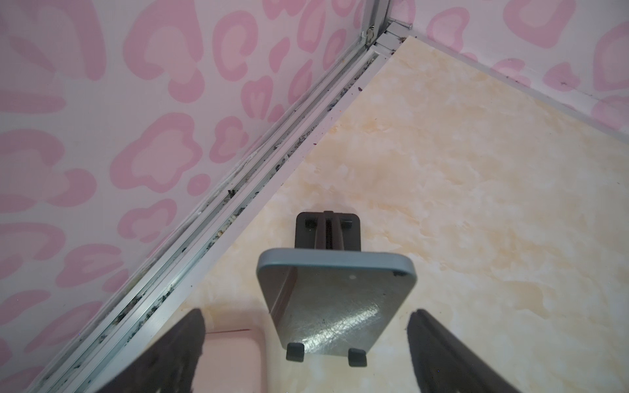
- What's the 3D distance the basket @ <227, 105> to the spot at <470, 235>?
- Not visible.
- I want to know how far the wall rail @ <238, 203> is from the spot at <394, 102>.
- 24.0 centimeters.
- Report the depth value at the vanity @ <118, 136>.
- Not in frame.
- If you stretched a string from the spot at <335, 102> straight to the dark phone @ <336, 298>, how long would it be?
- 28.0 centimeters.
